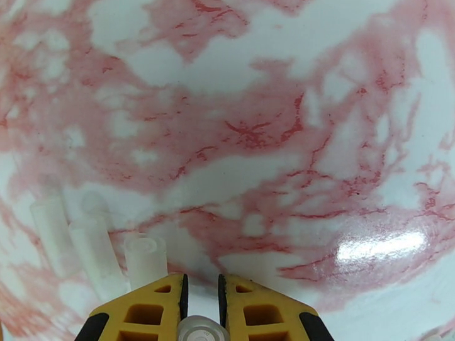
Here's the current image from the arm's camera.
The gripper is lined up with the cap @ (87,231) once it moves five centimetres to the left and one centimetre up.
